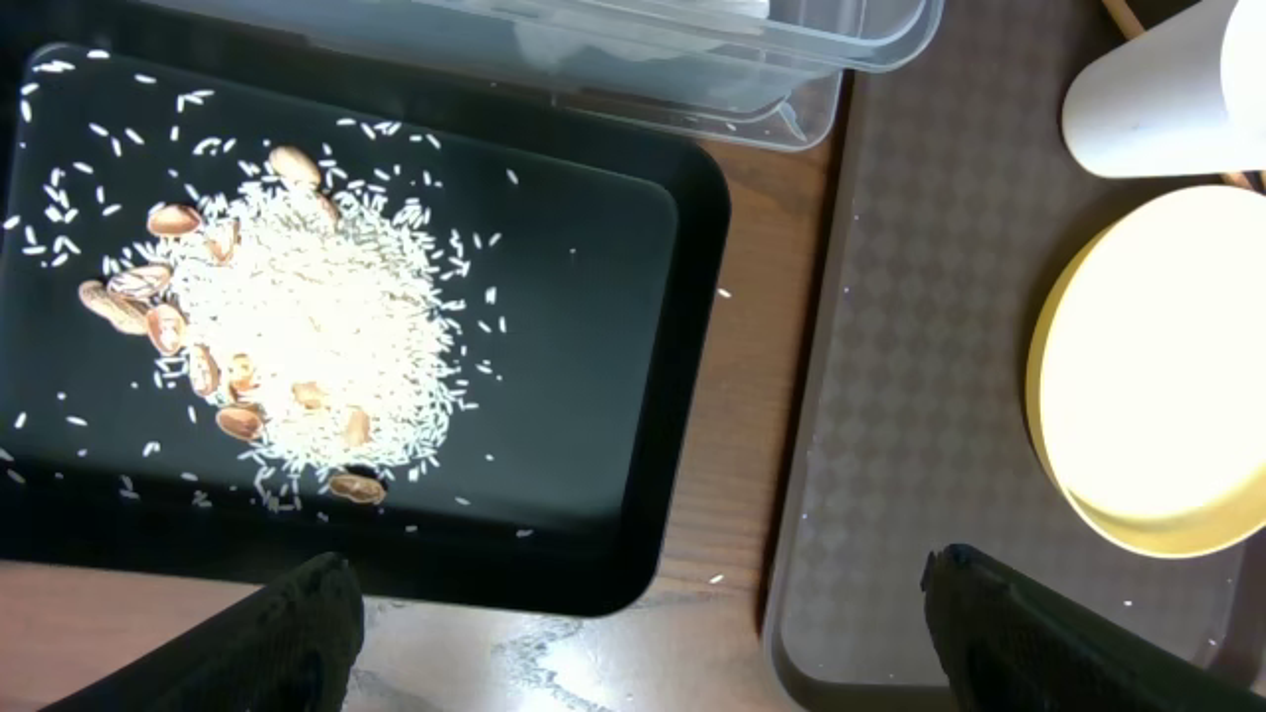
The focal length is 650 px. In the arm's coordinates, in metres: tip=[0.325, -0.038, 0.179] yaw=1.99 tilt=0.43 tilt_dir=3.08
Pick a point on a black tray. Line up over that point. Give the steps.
Black tray: at (576, 398)
Where the gripper would land: (547, 402)
Offset right in the image ≈ 0.013 m
Offset up in the image ≈ 0.002 m
Image right, in the arm's axes = (cos(yaw), sin(yaw)) = (cos(1.99), sin(1.99)) = (-0.407, 0.913)
Image up, in the arm's axes = (-sin(yaw), cos(yaw)) = (-0.913, -0.407)
Move = offset right · image right + offset up · image up = 0.013 · (-0.407, 0.913) + 0.002 · (-0.913, -0.407) = (-0.007, 0.011) m
Target = tip + move = (0.325, -0.038) + (-0.007, 0.011) = (0.318, -0.027) m
Distance to move = √((-0.007)² + 0.011²) = 0.013 m
Lined up before the move (within 0.02 m)? 0.013 < 0.02, so yes
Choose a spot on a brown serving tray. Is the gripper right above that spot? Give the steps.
Brown serving tray: at (891, 398)
Where the gripper would land: (547, 402)
Offset right in the image ≈ 0.163 m
Offset up in the image ≈ -0.001 m
Image right, in the arm's axes = (cos(yaw), sin(yaw)) = (cos(1.99), sin(1.99)) = (-0.407, 0.913)
Image up, in the arm's axes = (-sin(yaw), cos(yaw)) = (-0.913, -0.407)
Move = offset right · image right + offset up · image up = 0.163 · (-0.407, 0.913) + (-0.001) · (-0.913, -0.407) = (-0.065, 0.149) m
Target = tip + move = (0.325, -0.038) + (-0.065, 0.149) = (0.260, 0.111) m
Distance to move = √((-0.065)² + 0.149²) = 0.163 m
Lined up (within 0.02 m)? 0.163 ≥ 0.02, so no
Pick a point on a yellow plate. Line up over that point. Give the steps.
Yellow plate: at (1168, 376)
Where the gripper would land: (547, 402)
Offset right in the image ≈ 0.319 m
Offset up in the image ≈ 0.008 m
Image right, in the arm's axes = (cos(yaw), sin(yaw)) = (cos(1.99), sin(1.99)) = (-0.407, 0.913)
Image up, in the arm's axes = (-sin(yaw), cos(yaw)) = (-0.913, -0.407)
Move = offset right · image right + offset up · image up = 0.319 · (-0.407, 0.913) + 0.008 · (-0.913, -0.407) = (-0.137, 0.288) m
Target = tip + move = (0.325, -0.038) + (-0.137, 0.288) = (0.188, 0.250) m
Distance to move = √((-0.137)² + 0.288²) = 0.319 m
Lined up before the move (within 0.02 m)? 0.319 ≥ 0.02, so no
